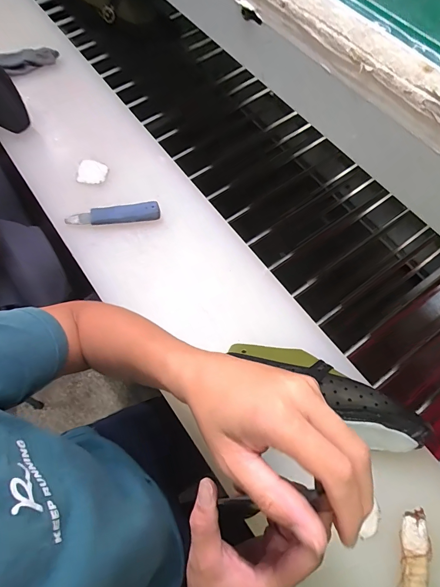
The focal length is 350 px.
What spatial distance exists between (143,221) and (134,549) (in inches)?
17.71

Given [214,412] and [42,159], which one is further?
[42,159]

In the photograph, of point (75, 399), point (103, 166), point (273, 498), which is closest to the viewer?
point (273, 498)

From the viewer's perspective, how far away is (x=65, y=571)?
0.260 meters

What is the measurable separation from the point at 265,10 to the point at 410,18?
124mm

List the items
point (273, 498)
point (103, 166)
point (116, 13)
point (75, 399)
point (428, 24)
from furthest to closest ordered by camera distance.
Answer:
1. point (75, 399)
2. point (116, 13)
3. point (103, 166)
4. point (428, 24)
5. point (273, 498)

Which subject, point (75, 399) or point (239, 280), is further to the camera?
point (75, 399)

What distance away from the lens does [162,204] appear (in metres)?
0.591

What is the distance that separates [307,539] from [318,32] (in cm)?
36.2

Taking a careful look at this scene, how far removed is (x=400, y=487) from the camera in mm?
412

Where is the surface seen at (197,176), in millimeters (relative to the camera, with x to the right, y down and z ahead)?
(-47, -243, 722)

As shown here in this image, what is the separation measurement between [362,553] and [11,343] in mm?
447

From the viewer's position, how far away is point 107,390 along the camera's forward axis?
3.908 feet

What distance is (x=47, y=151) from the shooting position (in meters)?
0.665

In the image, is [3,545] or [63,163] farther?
[63,163]

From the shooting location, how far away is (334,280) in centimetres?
78.8

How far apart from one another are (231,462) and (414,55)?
0.324 m

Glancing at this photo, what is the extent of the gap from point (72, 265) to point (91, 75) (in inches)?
17.03

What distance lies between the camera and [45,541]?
259 millimetres

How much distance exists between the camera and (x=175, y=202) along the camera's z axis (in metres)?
0.595

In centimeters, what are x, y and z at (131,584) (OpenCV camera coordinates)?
(-8.3, 27.1, 32.0)

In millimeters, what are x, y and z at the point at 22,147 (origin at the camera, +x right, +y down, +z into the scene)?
(-370, -273, 657)

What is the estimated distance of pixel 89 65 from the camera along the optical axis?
2.686 feet
